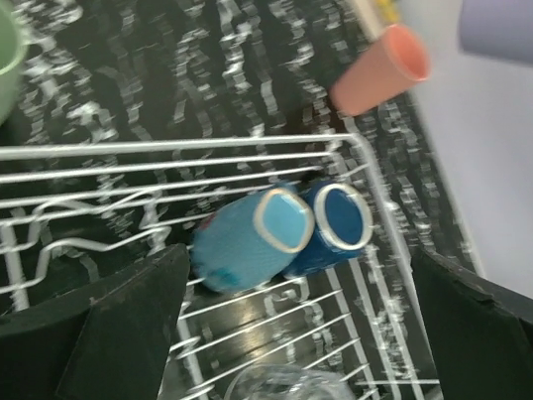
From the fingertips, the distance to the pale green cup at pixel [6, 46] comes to 27.8 centimetres.
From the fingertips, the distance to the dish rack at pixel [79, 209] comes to 27.5 centimetres.
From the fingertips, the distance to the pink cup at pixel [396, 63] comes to 42.1 centimetres.
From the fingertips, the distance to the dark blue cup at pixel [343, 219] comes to 24.1 centimetres.
